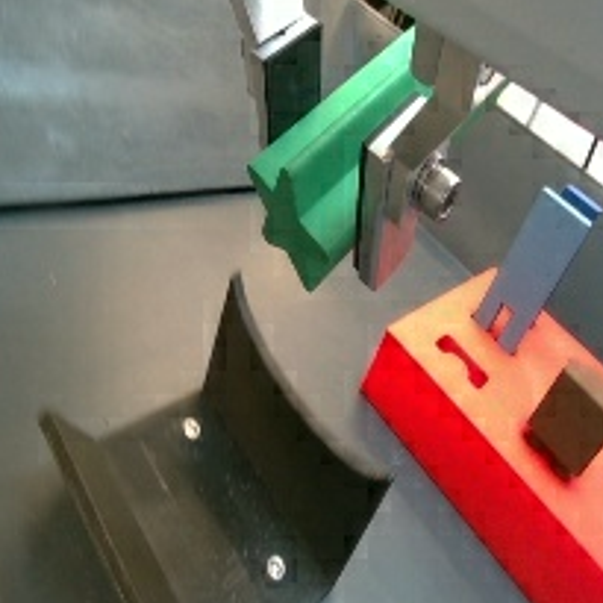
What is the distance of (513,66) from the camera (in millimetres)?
66

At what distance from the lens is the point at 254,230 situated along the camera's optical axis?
1.484ft

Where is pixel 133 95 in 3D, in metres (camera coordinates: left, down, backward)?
(0.148, -0.137, -0.407)

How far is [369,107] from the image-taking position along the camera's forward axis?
142 mm

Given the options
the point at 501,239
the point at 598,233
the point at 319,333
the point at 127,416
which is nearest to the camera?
the point at 127,416

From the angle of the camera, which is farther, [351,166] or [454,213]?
[454,213]

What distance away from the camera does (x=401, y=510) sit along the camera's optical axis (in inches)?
11.89

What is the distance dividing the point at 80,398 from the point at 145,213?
17.0 centimetres

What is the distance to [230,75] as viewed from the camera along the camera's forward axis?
0.492m

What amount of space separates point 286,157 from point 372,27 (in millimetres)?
607

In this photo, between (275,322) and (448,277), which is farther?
(448,277)

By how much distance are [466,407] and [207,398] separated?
0.173 meters

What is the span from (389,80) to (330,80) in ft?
1.647

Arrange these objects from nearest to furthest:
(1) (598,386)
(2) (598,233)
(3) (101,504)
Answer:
1. (3) (101,504)
2. (1) (598,386)
3. (2) (598,233)

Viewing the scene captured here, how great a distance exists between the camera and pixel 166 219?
0.406 meters

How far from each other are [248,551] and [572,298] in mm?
465

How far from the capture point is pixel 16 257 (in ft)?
1.023

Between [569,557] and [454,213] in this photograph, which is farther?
[454,213]

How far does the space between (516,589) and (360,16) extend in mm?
595

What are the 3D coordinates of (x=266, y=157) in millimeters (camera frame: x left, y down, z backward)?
(10, -32, -136)

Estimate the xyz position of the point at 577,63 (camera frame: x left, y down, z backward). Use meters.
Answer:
(-0.037, -0.024, -0.060)

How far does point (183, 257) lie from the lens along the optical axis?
383 mm

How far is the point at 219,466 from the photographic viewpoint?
26.1 centimetres
